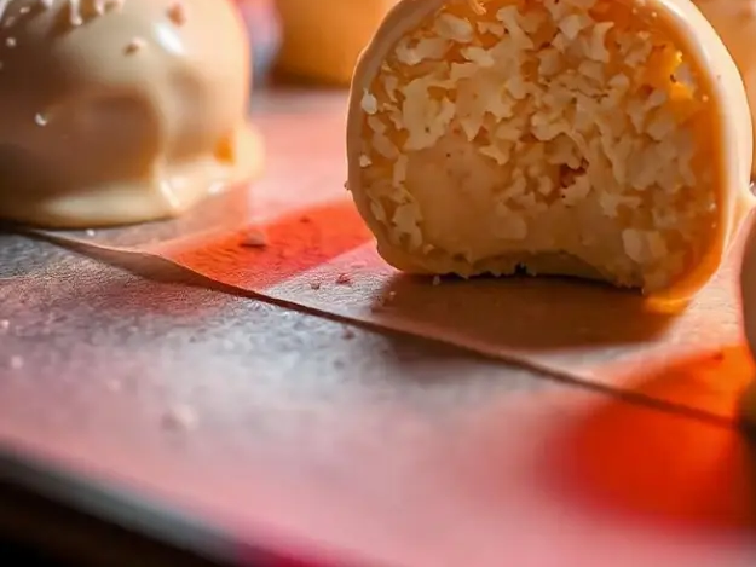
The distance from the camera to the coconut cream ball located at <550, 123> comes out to 24cm.
